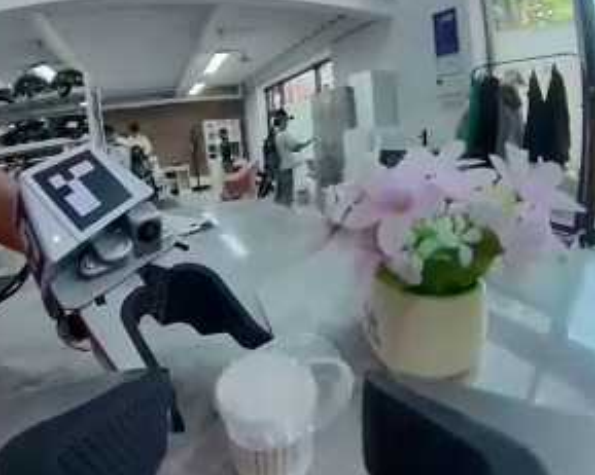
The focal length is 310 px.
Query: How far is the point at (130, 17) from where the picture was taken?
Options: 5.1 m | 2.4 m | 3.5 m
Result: 2.4 m
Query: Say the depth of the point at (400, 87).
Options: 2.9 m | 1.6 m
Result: 2.9 m
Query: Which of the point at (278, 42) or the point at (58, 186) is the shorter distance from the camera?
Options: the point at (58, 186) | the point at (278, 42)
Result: the point at (58, 186)
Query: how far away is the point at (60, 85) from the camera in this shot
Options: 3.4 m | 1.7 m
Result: 1.7 m
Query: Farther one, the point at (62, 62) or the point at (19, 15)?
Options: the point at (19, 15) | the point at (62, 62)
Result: the point at (62, 62)
